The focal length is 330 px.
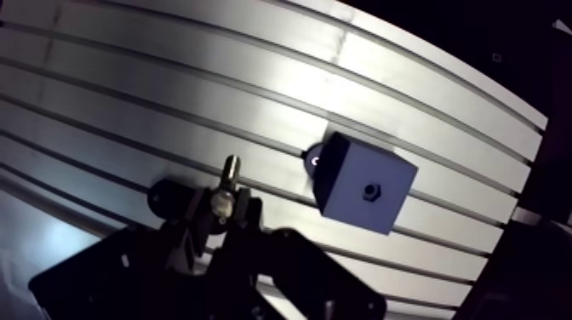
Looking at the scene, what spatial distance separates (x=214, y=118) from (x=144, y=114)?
82 millimetres

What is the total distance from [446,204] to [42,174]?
0.544 m

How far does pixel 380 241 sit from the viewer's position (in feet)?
1.283

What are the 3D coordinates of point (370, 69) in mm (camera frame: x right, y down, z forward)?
(96, -109, 337)

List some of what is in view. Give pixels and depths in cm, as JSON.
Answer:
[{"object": "blue block", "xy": [362, 183], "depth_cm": 29.7}]

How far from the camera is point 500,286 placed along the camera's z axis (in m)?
1.631

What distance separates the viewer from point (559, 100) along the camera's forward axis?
0.786 metres

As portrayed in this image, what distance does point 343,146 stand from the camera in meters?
0.304

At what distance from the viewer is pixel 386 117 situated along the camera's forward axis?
35.1 centimetres

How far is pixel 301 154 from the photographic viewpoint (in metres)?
0.369

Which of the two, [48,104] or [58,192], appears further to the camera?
[58,192]

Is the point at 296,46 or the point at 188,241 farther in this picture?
the point at 296,46

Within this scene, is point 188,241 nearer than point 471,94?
Yes

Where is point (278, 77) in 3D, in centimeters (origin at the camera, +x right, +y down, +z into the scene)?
(-0.4, -9.7, 33.7)

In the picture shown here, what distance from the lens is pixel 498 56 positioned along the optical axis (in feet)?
2.463

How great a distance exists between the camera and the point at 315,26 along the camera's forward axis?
1.062ft

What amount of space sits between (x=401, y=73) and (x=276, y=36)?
14.4 centimetres

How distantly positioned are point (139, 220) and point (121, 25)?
9.27 inches
